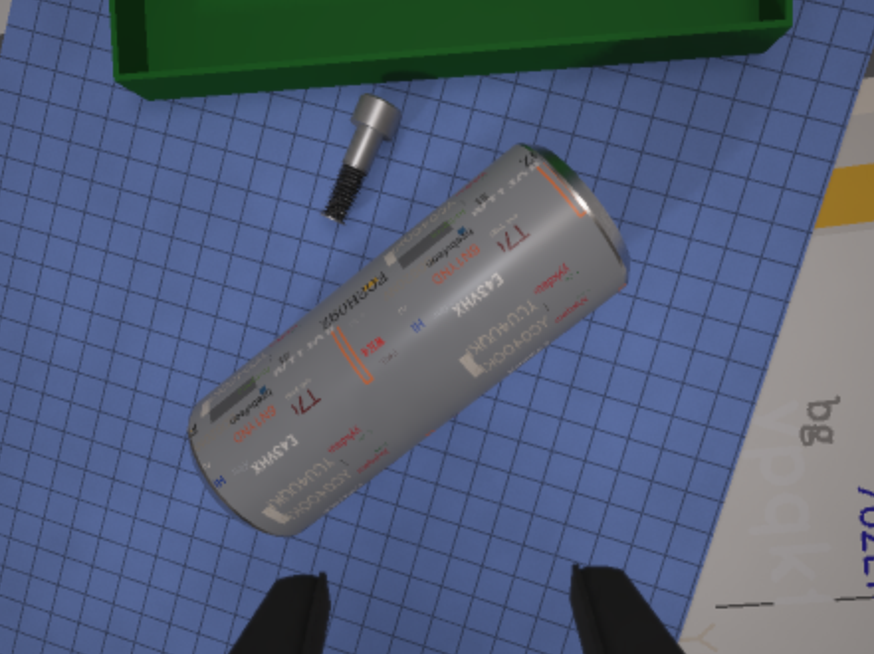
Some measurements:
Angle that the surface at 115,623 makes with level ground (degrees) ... 0
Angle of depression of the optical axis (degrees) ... 83
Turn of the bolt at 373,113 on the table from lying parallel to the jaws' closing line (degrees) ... 64
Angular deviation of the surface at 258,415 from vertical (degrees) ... 70
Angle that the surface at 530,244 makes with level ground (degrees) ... 1
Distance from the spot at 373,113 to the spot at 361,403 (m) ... 0.096
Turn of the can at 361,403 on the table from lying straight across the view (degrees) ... 38
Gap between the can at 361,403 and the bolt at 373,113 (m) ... 0.023
